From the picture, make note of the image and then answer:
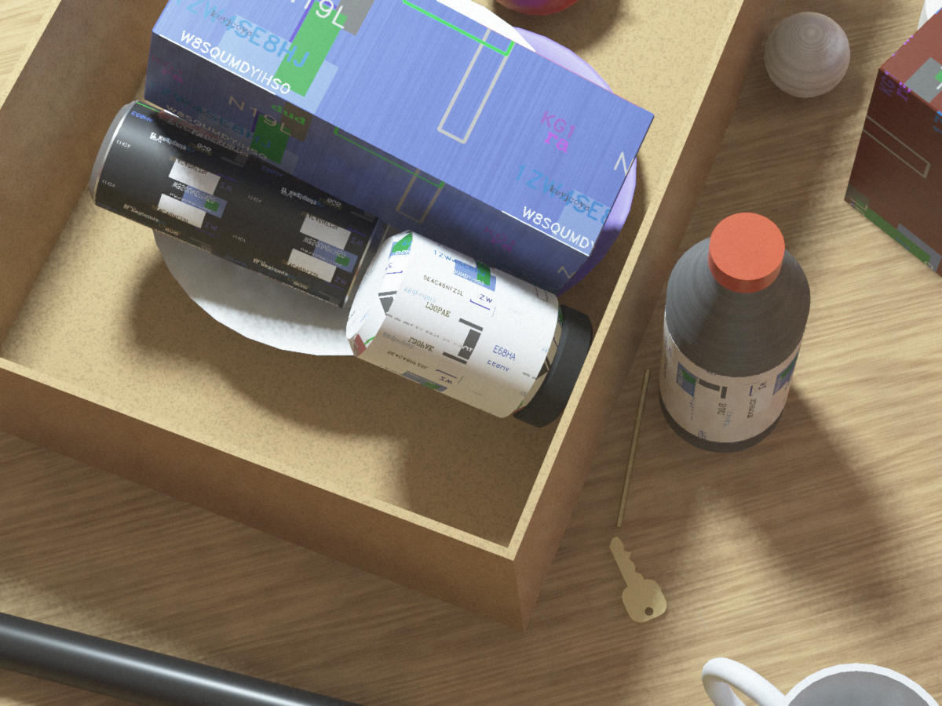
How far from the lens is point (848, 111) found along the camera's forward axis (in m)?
0.967

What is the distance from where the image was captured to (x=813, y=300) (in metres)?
0.929

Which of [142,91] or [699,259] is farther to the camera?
[142,91]

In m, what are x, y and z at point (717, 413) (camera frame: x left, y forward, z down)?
(-0.111, 0.853, 0.027)

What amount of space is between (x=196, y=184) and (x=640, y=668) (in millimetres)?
299

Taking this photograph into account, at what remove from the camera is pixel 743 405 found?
84.4 centimetres

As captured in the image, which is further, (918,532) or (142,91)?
(142,91)

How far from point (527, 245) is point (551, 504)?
0.371 feet

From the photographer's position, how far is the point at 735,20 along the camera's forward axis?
0.853 m

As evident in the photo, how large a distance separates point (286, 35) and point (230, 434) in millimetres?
212

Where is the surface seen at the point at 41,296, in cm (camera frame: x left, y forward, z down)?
(21.6, 95.2, -2.9)

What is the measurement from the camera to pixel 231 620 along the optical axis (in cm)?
88.6

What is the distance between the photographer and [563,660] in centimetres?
86.9

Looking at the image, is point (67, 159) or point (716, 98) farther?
point (67, 159)

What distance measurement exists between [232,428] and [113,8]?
21.6 cm

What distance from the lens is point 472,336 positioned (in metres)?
0.817

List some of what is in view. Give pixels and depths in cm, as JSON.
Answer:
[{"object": "ball", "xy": [807, 54], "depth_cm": 93.5}, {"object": "key", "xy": [637, 587], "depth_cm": 87.6}]

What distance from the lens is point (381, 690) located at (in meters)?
0.869
